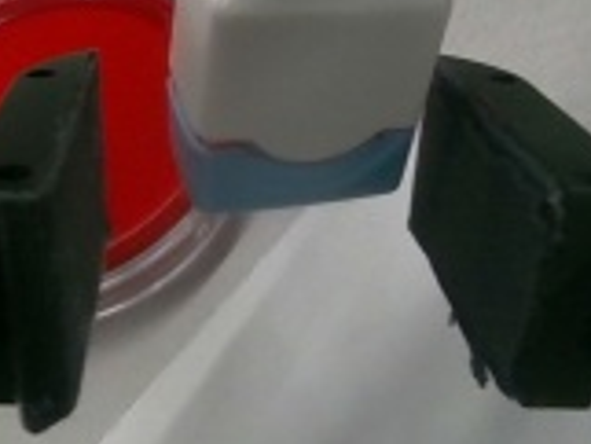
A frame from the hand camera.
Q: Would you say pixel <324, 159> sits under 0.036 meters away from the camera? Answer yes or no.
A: no
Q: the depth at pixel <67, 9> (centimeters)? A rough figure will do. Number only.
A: 16
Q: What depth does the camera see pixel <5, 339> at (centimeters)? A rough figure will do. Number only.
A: 7
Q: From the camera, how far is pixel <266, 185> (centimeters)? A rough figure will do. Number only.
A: 9
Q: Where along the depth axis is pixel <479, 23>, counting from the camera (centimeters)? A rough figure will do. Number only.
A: 17
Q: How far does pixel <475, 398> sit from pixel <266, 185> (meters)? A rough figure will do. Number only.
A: 0.06
